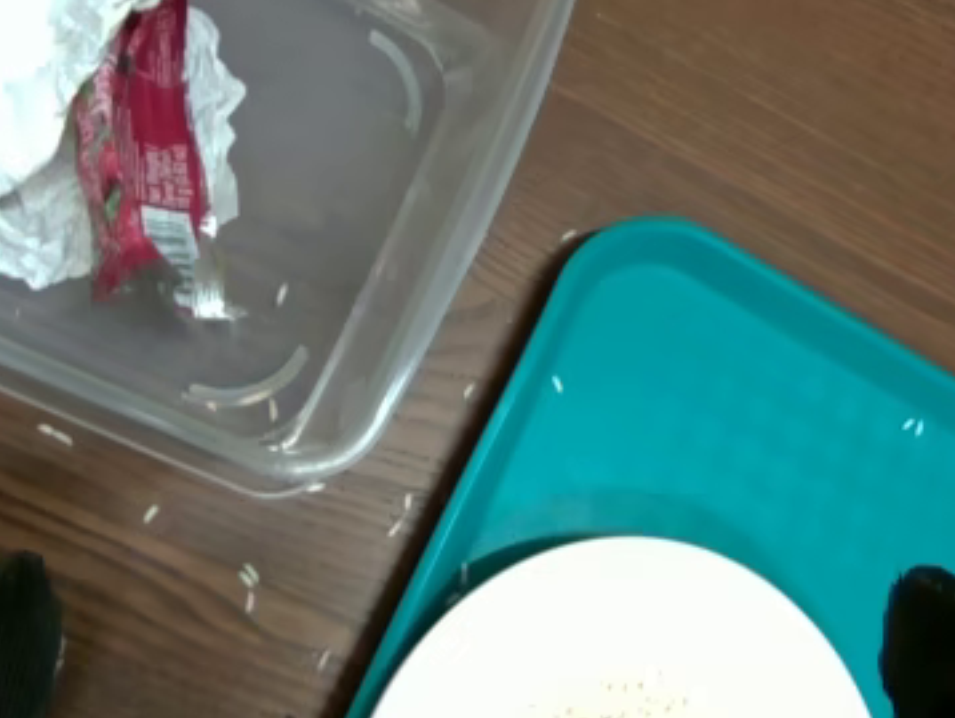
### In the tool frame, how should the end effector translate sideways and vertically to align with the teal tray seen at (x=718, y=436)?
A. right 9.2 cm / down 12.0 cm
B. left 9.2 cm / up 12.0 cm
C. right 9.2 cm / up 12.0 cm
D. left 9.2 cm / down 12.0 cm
A

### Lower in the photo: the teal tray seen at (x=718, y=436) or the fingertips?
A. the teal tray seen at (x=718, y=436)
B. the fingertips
B

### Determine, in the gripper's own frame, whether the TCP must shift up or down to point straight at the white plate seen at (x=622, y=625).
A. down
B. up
A

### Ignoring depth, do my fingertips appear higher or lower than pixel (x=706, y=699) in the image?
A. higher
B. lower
A

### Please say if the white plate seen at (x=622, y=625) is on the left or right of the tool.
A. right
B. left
A

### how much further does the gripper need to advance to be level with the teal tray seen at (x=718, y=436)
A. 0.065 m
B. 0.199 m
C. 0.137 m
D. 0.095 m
B

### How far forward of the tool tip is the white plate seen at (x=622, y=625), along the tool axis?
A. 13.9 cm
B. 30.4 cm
A

